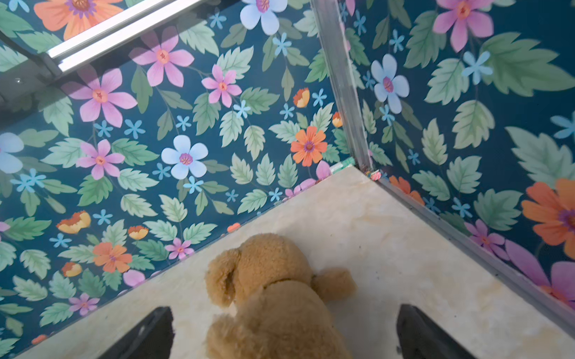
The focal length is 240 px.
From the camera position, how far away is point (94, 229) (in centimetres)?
47.9

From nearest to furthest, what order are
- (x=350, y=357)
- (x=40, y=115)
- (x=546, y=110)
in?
(x=350, y=357) < (x=546, y=110) < (x=40, y=115)

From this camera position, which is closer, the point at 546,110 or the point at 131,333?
the point at 131,333

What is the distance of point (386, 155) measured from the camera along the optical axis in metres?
0.49

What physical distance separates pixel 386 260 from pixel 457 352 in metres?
0.30

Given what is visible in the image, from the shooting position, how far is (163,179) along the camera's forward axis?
47.0 cm

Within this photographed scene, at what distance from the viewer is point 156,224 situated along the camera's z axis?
507 millimetres

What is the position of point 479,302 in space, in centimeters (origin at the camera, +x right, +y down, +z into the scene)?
(21.3, 12.8, 26.8)

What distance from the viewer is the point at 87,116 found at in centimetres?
39.6

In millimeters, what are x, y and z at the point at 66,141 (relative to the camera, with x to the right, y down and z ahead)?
(-391, -63, 404)

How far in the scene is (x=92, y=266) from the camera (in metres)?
0.51

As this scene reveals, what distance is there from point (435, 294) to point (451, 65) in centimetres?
25.7

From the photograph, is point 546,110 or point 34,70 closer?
point 546,110

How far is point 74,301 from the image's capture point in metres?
0.53

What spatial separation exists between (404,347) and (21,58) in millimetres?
555

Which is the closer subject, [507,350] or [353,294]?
[507,350]

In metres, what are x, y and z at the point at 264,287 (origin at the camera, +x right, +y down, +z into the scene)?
(-0.025, 0.112, 0.261)

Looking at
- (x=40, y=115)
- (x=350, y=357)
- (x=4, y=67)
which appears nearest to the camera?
(x=350, y=357)

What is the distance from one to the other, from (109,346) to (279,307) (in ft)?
1.41

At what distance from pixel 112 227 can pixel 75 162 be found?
0.14 meters

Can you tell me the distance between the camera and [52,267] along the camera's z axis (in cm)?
48.6

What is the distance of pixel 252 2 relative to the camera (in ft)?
1.27

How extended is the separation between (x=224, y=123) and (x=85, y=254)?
0.41 metres
